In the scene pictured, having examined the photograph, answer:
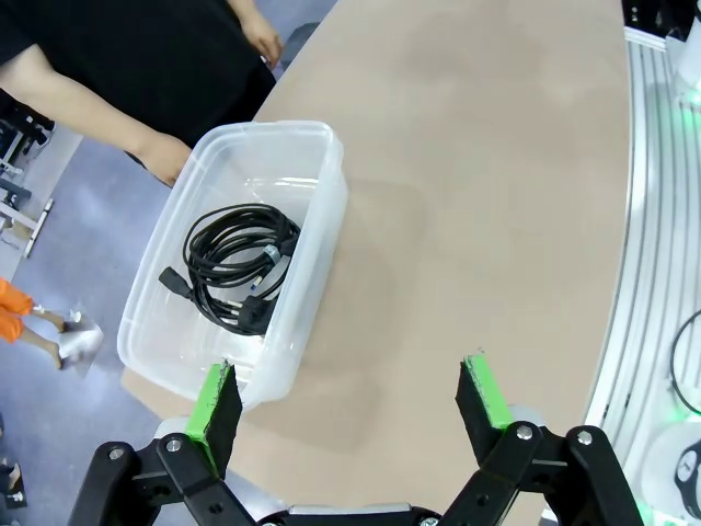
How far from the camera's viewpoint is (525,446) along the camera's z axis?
0.09 m

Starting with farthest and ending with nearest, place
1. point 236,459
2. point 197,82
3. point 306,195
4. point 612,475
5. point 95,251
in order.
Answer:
point 95,251
point 197,82
point 306,195
point 236,459
point 612,475

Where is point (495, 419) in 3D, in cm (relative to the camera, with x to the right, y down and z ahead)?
(4.1, 4.2, 10.2)

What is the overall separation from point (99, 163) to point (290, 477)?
112.04 inches

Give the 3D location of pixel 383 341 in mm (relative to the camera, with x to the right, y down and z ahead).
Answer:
(40, 80, 444)

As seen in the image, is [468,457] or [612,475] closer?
[612,475]

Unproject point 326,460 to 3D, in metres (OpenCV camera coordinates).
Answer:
(-0.025, 0.213, 0.411)

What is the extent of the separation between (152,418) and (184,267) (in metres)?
1.40

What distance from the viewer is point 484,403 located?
109 millimetres

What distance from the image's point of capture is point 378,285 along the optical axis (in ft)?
1.54

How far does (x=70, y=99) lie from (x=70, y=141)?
3.10 meters

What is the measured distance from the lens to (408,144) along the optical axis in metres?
0.53

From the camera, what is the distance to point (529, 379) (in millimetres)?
381

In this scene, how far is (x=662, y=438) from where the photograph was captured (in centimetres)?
39.2

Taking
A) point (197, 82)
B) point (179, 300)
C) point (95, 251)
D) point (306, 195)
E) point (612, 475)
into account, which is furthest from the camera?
point (95, 251)

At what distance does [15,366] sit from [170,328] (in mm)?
2649

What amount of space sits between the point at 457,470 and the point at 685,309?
0.45 m

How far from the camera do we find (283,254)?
0.44m

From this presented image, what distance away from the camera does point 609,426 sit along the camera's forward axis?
0.45 metres

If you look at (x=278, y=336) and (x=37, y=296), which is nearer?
(x=278, y=336)

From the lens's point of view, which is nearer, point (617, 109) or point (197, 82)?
point (617, 109)

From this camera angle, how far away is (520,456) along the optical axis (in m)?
0.08

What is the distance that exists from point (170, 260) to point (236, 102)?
1.505ft
